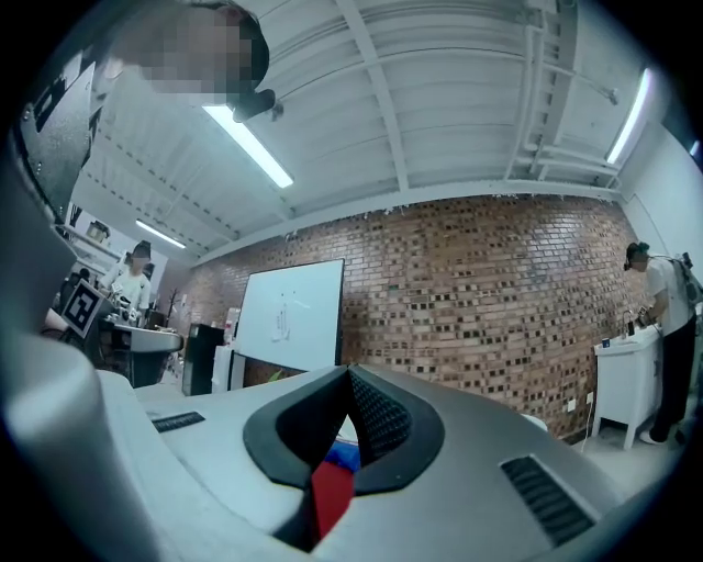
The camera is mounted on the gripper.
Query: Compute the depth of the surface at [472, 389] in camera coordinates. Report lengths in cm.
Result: 112
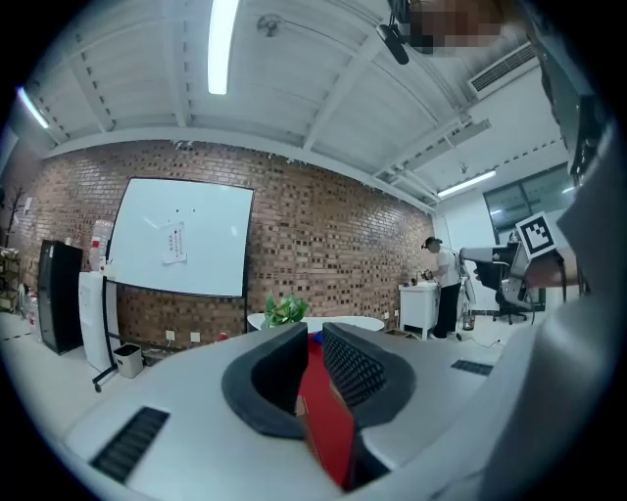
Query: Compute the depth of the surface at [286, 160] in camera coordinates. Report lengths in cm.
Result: 217
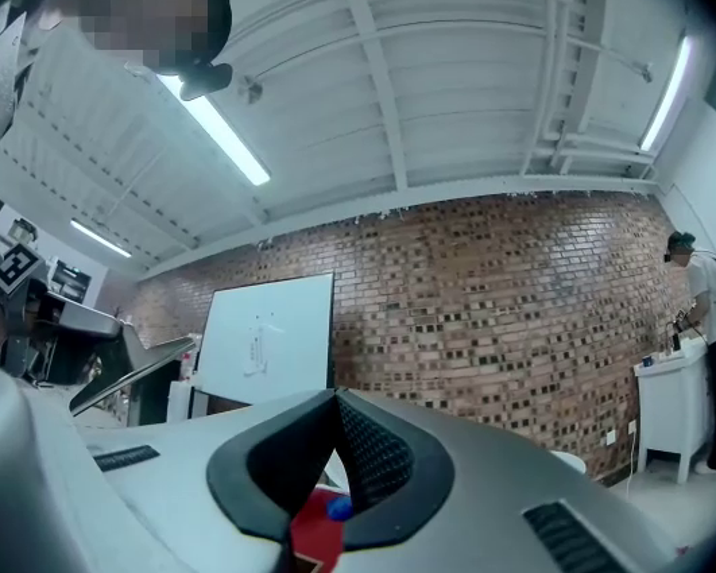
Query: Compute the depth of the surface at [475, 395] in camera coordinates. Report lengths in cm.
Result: 136
